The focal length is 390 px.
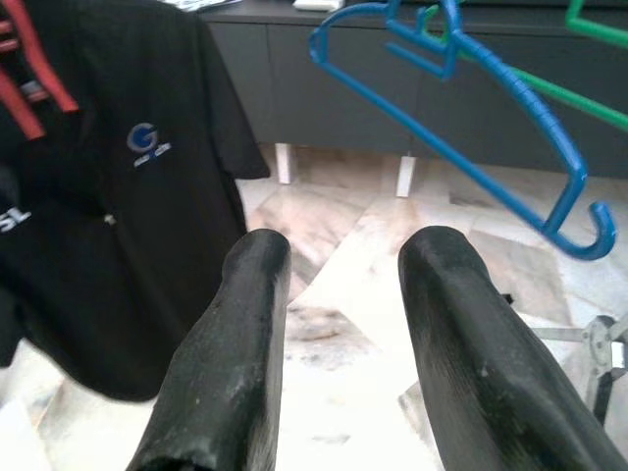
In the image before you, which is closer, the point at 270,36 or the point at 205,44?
the point at 205,44

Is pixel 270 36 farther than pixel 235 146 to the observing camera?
Yes

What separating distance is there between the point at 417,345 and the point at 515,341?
3.1 centimetres

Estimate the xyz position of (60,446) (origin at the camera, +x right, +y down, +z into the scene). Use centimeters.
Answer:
(-49.6, 40.7, 76.3)

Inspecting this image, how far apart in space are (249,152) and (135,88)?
168 millimetres

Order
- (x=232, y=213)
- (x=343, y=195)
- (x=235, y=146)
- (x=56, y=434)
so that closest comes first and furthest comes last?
(x=235, y=146), (x=232, y=213), (x=56, y=434), (x=343, y=195)

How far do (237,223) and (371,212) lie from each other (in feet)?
2.071

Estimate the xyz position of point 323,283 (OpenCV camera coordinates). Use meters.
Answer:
(0.020, 0.117, 1.021)

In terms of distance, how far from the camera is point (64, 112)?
1.325ft

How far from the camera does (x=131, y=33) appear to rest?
412 mm

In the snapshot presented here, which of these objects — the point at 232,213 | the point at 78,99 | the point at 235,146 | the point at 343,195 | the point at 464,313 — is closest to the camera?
the point at 464,313

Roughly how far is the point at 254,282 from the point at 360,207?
1160 mm

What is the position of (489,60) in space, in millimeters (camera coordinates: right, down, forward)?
(89, -91, 201)

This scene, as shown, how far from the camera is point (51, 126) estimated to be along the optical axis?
405 millimetres

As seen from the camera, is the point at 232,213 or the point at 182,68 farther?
the point at 232,213

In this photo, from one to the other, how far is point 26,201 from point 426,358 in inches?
19.22

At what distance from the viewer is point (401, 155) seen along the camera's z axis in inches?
41.32

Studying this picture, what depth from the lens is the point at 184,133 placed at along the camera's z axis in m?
0.505

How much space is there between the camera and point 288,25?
895 millimetres

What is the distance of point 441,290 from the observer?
77 mm

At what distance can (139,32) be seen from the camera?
16.39 inches

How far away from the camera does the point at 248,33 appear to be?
3.043 feet

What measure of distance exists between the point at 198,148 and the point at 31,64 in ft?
0.651
